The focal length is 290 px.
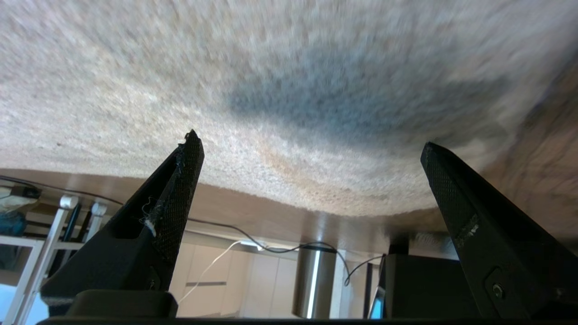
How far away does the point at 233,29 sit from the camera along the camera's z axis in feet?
0.32

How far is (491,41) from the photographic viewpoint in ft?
0.29

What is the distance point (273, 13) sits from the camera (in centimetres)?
9.1

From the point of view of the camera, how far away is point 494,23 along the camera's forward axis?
0.273 feet

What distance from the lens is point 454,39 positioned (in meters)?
0.09
